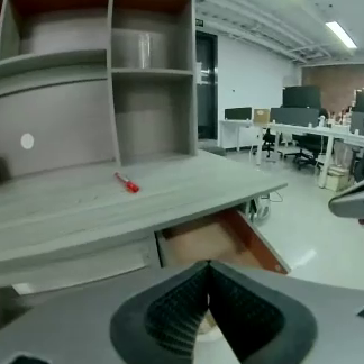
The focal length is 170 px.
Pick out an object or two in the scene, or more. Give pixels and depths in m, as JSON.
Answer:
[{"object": "grey open-shelf hutch", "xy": [73, 61], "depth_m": 0.398}]

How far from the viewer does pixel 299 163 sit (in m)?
2.720

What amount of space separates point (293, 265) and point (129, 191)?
3.640 ft

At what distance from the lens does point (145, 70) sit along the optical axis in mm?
422

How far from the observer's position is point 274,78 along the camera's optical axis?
3633 mm

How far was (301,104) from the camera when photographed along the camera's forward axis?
1.866 m

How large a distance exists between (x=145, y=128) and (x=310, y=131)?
2.168m

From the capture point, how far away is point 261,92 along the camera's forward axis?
366.8cm

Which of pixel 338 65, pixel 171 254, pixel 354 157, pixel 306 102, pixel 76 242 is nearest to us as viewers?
pixel 76 242

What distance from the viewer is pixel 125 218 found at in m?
0.237

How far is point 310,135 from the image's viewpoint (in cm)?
227.9

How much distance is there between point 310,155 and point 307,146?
464 mm

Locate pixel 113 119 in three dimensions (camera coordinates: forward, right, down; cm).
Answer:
(44.0, -18.8, -16.8)

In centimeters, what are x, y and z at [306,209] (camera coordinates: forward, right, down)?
(141.7, 123.6, 28.7)

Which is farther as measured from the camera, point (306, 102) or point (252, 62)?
point (252, 62)

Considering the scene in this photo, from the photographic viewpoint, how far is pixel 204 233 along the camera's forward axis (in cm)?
37.7

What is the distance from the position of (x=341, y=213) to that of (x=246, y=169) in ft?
0.869
